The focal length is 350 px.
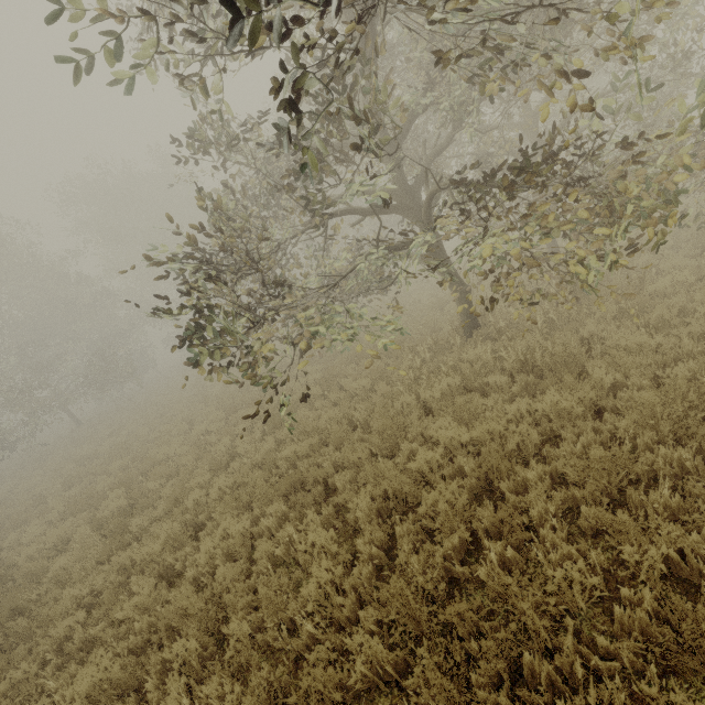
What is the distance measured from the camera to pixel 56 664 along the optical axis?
220 inches

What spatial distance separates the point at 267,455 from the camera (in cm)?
843

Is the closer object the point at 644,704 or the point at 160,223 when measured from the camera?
the point at 644,704

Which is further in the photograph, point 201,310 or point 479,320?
point 479,320

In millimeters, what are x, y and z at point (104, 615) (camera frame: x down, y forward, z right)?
(4623, 6203, -4371)

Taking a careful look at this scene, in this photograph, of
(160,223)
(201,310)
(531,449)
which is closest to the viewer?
(531,449)

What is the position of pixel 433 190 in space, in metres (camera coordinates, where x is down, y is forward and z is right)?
(-3.45, 7.49, 1.72)

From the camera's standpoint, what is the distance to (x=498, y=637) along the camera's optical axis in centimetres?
316

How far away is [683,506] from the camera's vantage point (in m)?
3.71

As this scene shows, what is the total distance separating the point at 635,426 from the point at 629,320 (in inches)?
129

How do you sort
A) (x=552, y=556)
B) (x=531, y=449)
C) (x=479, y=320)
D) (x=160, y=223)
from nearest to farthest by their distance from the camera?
(x=552, y=556) < (x=531, y=449) < (x=479, y=320) < (x=160, y=223)

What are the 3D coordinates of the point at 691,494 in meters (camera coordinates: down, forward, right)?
(1.56, 3.88, 3.73)

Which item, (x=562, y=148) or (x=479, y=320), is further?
(x=479, y=320)

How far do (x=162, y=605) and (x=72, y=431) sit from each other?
27499mm

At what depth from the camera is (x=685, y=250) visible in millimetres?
8914

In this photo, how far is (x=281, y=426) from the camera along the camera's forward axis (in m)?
10.2

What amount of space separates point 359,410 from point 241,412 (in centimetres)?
563

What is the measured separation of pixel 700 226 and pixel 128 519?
50.0 ft

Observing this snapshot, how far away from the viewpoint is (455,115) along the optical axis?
897 cm

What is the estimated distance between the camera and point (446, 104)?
7527 mm

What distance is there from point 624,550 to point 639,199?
423 centimetres

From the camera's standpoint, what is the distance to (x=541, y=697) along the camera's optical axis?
2.80 m
